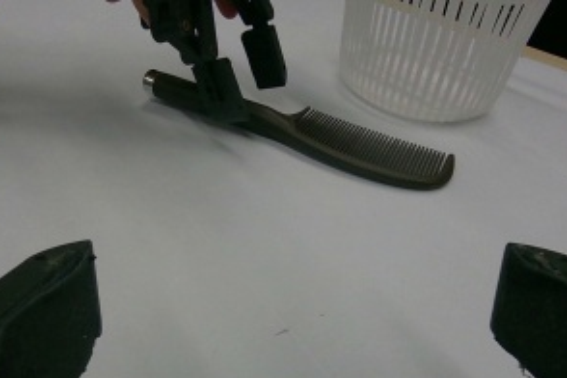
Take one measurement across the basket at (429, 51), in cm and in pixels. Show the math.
True span ≈ 12.0 cm
Opposite edges: (340, 60), (515, 60)
Apparent span = 515 - 340 = 175 px
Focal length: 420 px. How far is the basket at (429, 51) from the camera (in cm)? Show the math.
Distance from the camera = focal length × true span / apparent span = 420 × 12.0 / 175 = 28.8 cm
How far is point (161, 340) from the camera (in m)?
0.166
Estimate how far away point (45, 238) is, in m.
0.206
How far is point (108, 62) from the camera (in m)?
0.366
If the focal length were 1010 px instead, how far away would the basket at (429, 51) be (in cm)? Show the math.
Distance from the camera = focal length × true span / apparent span = 1010 × 12.0 / 175 = 69.3 cm
